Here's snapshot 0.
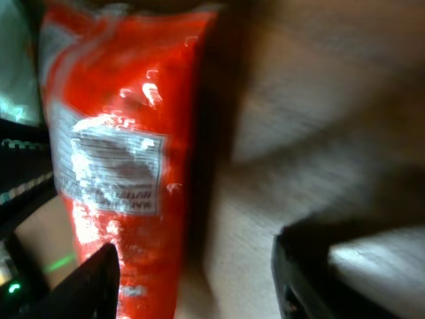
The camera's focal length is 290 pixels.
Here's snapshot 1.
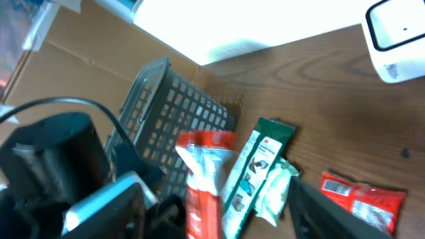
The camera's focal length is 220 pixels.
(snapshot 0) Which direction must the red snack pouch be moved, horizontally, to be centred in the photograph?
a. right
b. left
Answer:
a. right
